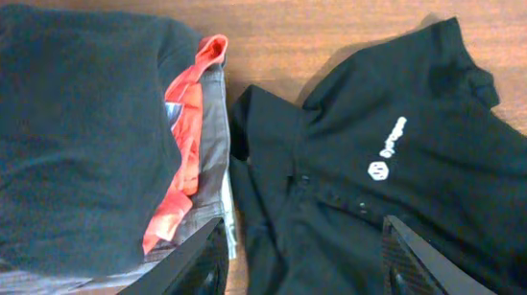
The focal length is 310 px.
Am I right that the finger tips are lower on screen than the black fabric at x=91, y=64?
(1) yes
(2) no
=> (1) yes
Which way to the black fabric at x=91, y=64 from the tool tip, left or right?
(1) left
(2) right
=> (1) left
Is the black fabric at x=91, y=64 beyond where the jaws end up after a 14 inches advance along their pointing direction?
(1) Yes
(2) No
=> (2) No
